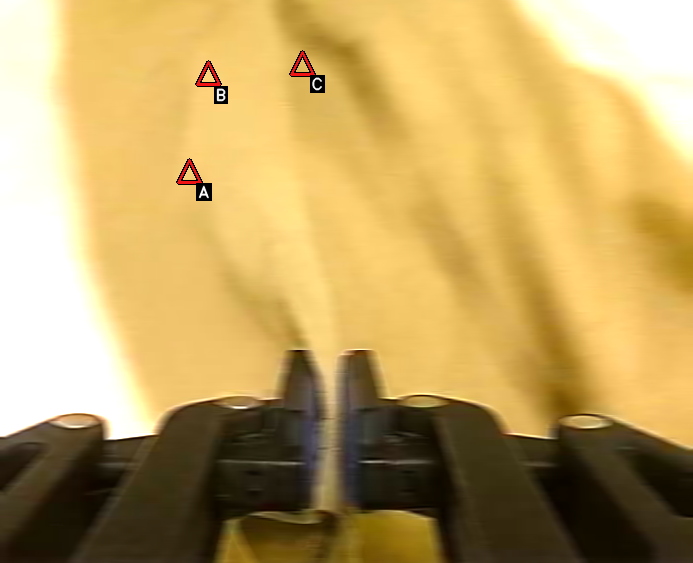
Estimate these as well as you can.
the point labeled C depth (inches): 15.6
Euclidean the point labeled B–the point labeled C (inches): 2.1
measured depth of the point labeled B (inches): 15.5
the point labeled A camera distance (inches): 13.9
